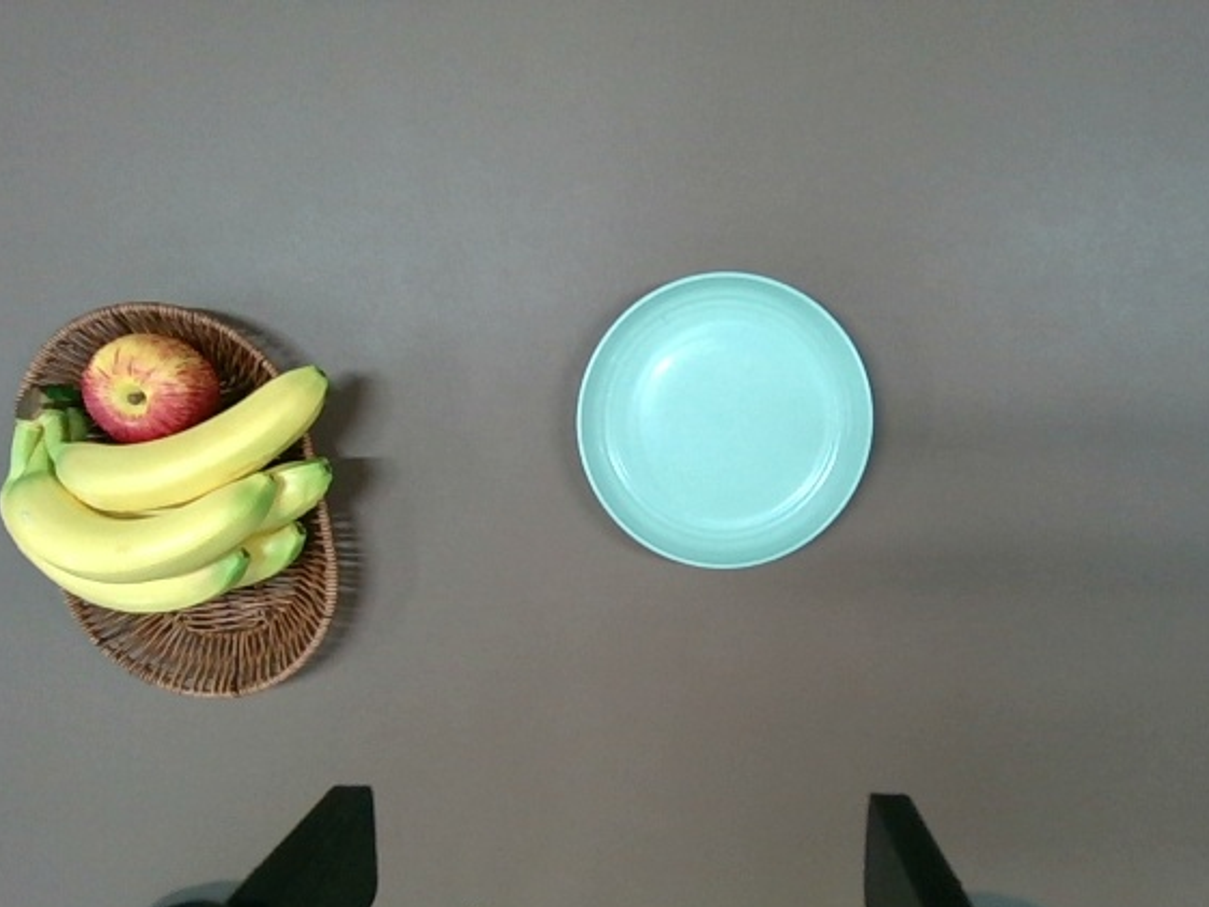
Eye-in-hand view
Give your best guess for how wide the pale green plate is. Tell me briefly.
Answer:
The pale green plate is roughly 0.201 m across.
Tell me the distance from the viewpoint to the wicker basket. Answer in a sentence.
Answer:
Measured from the camera, the wicker basket is 0.620 m away.
The wicker basket @ (216,636) to the pale green plate @ (723,421), how far? Answer in a sentence.
Answer:
The pale green plate lies at a distance from the wicker basket of about 0.409 m.
The pale green plate — depth? Answer in a sentence.
Answer:
The z-distance from the camera to the pale green plate is 0.580 m.
